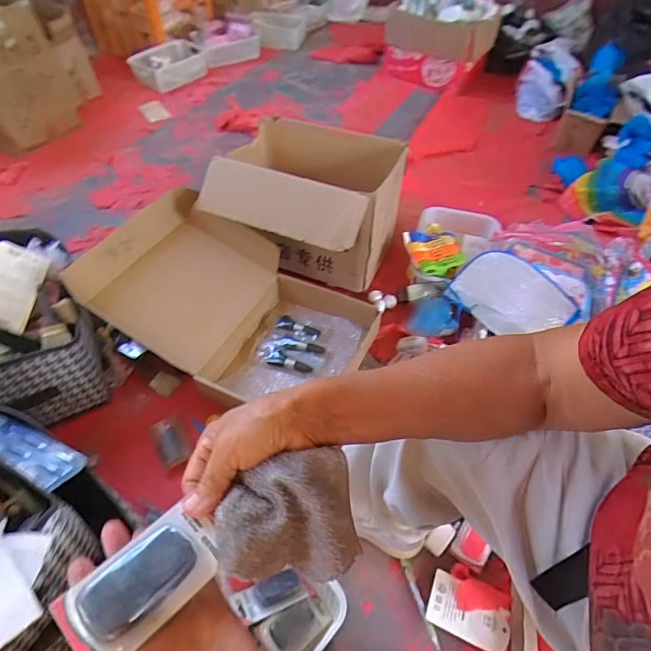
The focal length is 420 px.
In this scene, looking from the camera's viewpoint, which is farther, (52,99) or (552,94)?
(552,94)

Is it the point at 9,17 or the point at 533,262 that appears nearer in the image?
the point at 533,262

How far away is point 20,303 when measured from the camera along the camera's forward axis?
790mm

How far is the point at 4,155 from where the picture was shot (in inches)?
55.06

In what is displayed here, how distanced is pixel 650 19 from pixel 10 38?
2.380 metres

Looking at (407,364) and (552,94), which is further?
(552,94)

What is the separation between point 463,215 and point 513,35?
166.4 cm

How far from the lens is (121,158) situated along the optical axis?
140.6 centimetres

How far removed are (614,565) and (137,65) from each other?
2.015 metres

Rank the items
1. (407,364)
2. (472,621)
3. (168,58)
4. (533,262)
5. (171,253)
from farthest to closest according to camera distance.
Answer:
1. (168,58)
2. (533,262)
3. (171,253)
4. (472,621)
5. (407,364)

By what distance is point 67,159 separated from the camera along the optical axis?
1384 millimetres

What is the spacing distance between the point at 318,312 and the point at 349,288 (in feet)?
0.345

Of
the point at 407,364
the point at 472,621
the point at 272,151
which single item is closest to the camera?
the point at 407,364

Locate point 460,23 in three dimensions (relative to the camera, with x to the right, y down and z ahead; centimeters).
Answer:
(62.0, -138.4, 194.5)

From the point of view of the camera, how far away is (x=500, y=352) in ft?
1.114

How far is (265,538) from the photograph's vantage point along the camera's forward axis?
279 millimetres

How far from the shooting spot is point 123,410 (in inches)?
33.74

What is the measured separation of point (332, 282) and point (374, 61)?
1276 mm

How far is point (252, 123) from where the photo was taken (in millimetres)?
1507

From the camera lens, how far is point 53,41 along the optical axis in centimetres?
135.2

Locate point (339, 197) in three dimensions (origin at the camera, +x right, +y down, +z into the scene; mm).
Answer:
(28, -260, 863)

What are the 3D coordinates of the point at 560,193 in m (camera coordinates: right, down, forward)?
(0.776, -0.435, 1.400)

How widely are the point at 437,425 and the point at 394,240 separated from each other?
3.181ft
